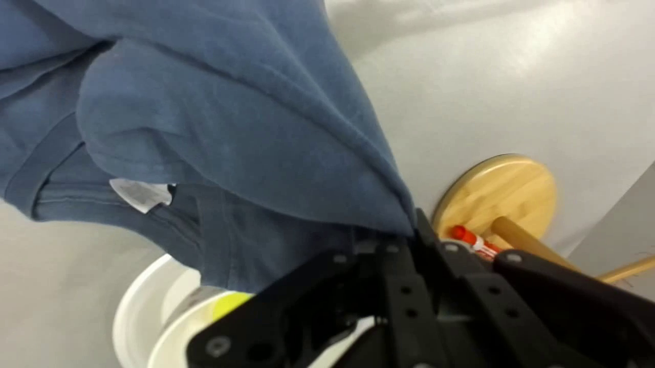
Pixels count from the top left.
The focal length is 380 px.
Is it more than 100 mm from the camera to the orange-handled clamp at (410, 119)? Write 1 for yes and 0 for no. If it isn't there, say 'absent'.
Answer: absent
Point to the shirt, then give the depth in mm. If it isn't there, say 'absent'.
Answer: (246, 133), 159 mm
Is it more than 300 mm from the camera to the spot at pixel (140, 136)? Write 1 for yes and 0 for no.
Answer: 0
